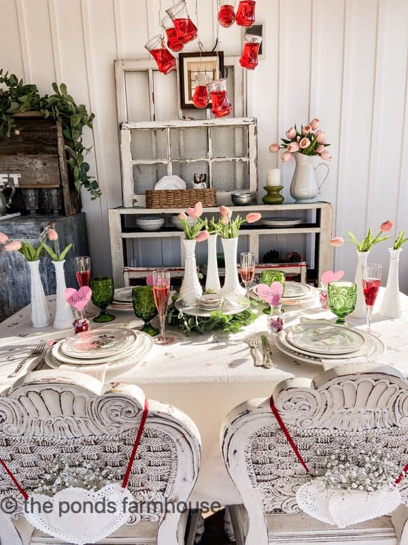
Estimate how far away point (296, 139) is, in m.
2.52
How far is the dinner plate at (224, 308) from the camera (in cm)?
148.6
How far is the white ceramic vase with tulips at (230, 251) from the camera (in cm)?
156.0
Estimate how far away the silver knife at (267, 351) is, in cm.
120.6
